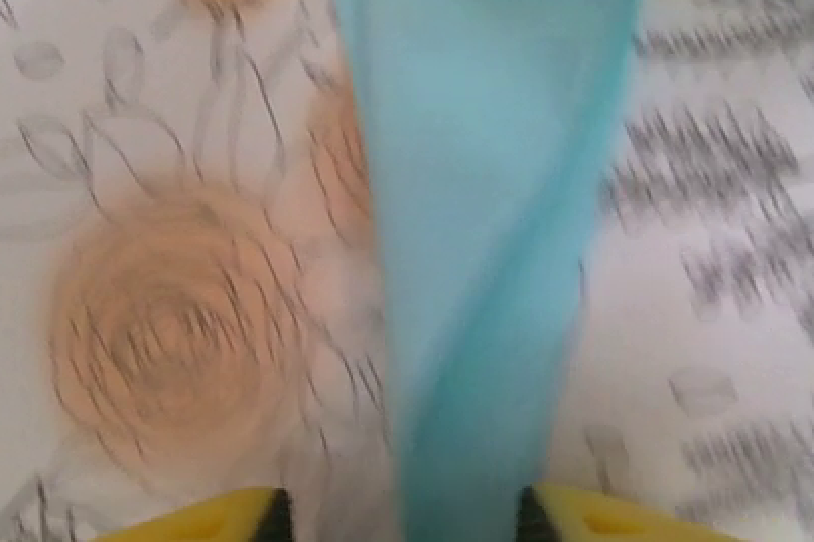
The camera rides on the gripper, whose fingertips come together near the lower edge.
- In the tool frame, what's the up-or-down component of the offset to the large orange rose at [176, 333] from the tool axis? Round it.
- 0.01m up
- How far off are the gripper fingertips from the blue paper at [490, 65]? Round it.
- 0.06m
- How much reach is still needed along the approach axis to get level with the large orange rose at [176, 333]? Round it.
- 0.02m
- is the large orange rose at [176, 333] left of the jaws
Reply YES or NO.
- YES
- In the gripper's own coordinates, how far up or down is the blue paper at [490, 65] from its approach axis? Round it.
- 0.05m up
